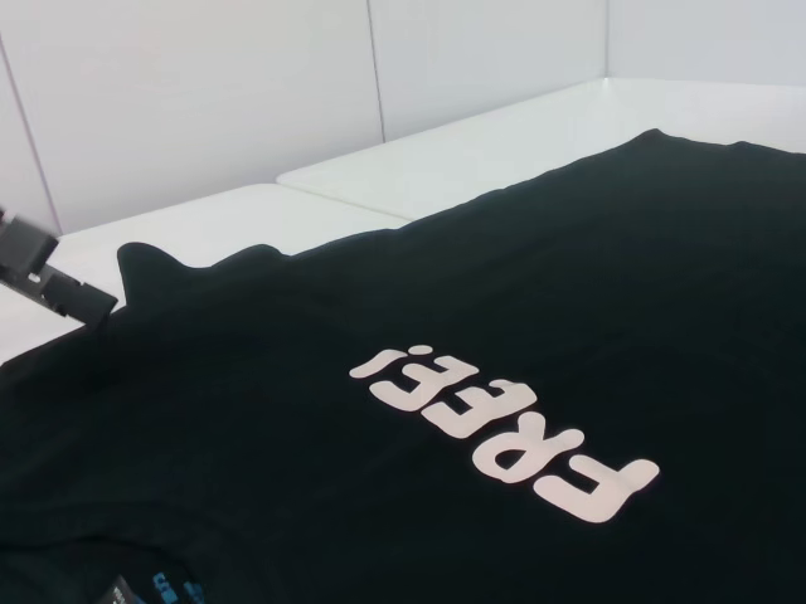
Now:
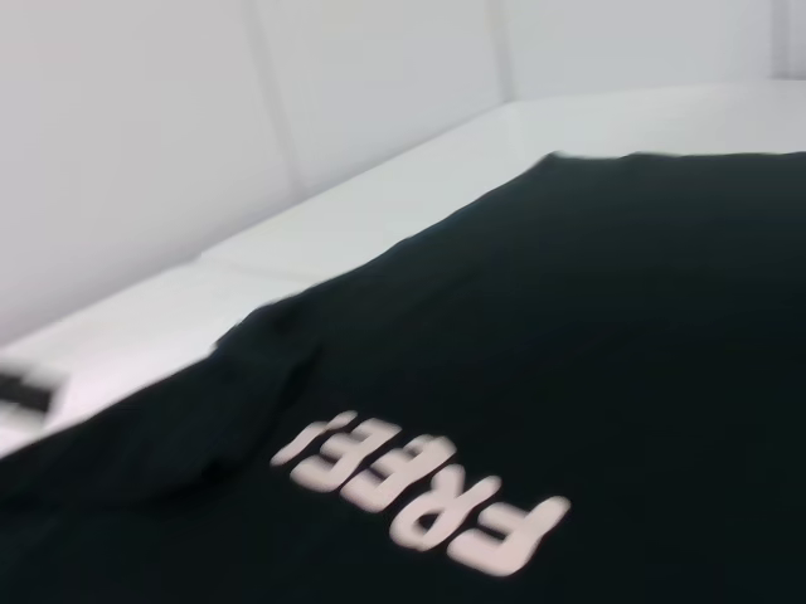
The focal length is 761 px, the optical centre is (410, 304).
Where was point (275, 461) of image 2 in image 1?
[354, 373]
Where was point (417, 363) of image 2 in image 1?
[501, 309]
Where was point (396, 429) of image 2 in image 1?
[472, 369]
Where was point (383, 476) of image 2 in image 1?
[463, 408]
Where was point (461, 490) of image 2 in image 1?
[544, 435]
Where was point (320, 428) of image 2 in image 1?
[398, 353]
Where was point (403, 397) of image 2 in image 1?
[486, 338]
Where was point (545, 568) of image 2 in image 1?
[636, 522]
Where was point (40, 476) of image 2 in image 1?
[113, 351]
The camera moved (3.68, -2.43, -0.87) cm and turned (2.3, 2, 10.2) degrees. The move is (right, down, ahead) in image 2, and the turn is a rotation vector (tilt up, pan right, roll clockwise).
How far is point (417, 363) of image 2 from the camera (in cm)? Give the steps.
Match in image 1: (501, 309)
Lens distortion: small
Without the rotation = (501, 309) rotated by (-2.3, -2, -10.2) degrees = (477, 326)
Disparity in x = 477 − 417 = 60 px
Pixels from centre = 477 − 410 = 67 px
Depth = (focal length × move right − pixels from centre × move ahead) ÷ disparity = (761 × 3.68 − 67 × (-0.87)) ÷ 60 = (2800.48 − (-58.29)) ÷ 60 = 2858.77 ÷ 60 = 47.6 cm
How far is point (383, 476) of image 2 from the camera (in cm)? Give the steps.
Match in image 1: (463, 408)
Lens distortion: small
Without the rotation = (463, 408) rotated by (-2.3, -2, -10.2) degrees = (457, 430)
Disparity in x = 457 − 383 = 74 px
Pixels from centre = 457 − 410 = 47 px
Depth = (focal length × move right − pixels from centre × move ahead) ÷ disparity = (761 × 3.68 − 47 × (-0.87)) ÷ 74 = (2800.48 − (-40.89)) ÷ 74 = 2841.37 ÷ 74 = 38.4 cm
